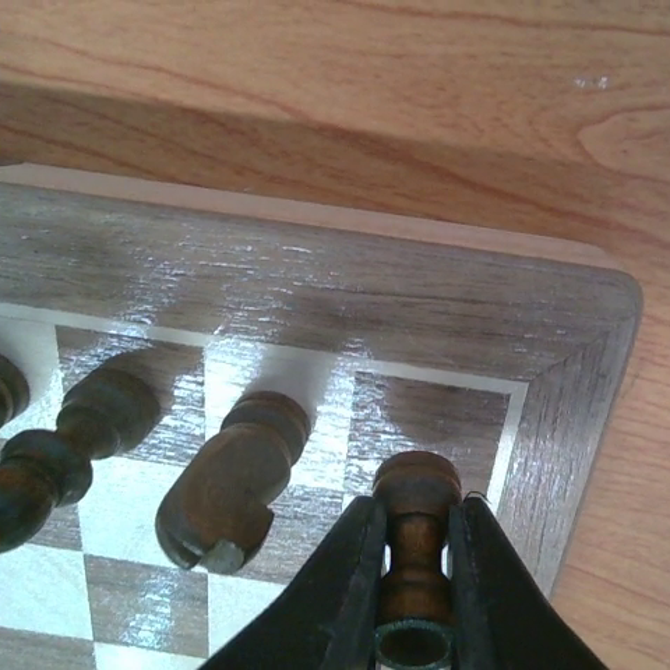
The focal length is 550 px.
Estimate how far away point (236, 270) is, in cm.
10.2
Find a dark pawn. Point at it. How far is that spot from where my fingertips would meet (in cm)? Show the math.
Where the fingertips would meet: at (421, 527), depth: about 9.5 cm
Dark pawn: at (109, 412), depth: about 10.3 cm
Ahead = object depth - fingertip depth = 10.3 - 9.5 = 0.8 cm
Right of the fingertips: about -5.9 cm
Down from the fingertips: about -1.9 cm
Distance = sqrt(ahead^2 + right^2 + down^2) = sqrt(0.8^2 + (-5.9)^2 + (-1.9)^2) = 6.2 cm
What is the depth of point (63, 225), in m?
0.100
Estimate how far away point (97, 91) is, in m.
0.115
